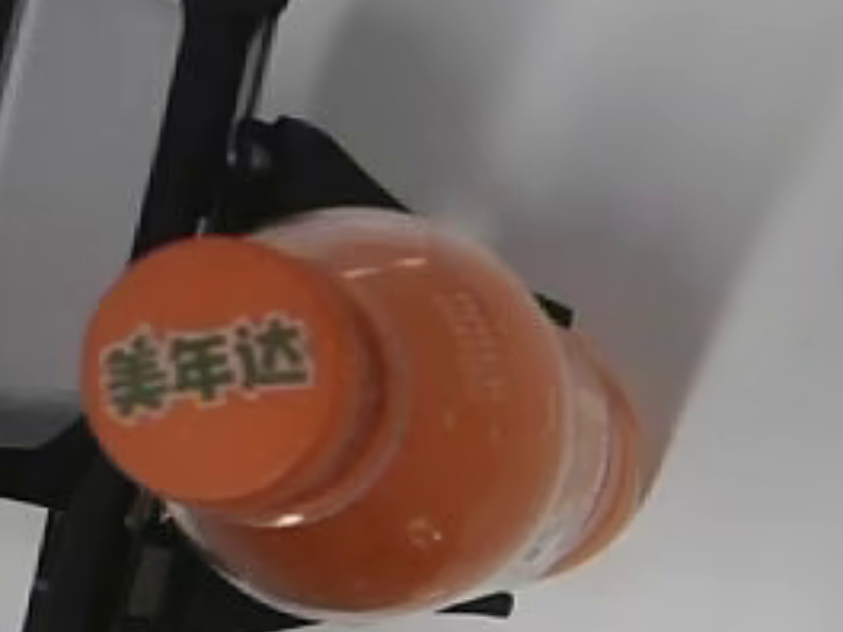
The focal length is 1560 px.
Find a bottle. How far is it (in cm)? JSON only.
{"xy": [343, 394], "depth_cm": 16.7}
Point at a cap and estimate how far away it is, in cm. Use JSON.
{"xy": [221, 371], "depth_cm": 16.5}
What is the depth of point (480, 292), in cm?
21.5
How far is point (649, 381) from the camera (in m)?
0.40
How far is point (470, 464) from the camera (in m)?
0.21
